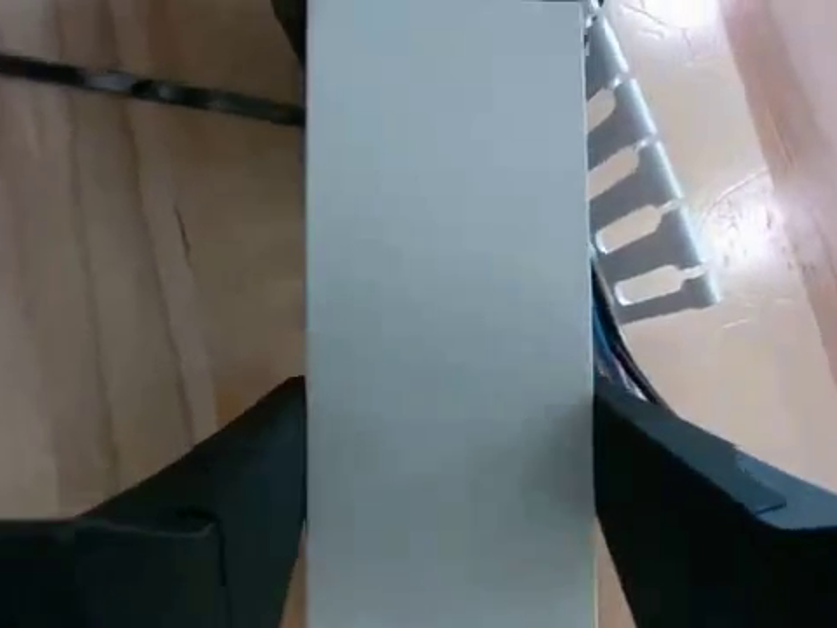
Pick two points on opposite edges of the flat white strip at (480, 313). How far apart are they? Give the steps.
Real size ≈ 4.3 cm
Endpoints: (307, 315), (588, 313)
Size in pixels = √((588 - 307)² + (315 - 313)²) = 281 px
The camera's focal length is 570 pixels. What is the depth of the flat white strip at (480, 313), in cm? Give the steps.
Distance from the camera = focal length × real size / size in pixels = 570 × 4.3 / 281 = 8.7 cm
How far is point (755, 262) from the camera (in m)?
0.17
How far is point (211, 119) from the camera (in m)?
0.13
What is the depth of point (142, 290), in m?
0.12
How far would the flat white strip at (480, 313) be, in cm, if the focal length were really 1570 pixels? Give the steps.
Distance from the camera = focal length × real size / size in pixels = 1570 × 4.3 / 281 = 24.0 cm
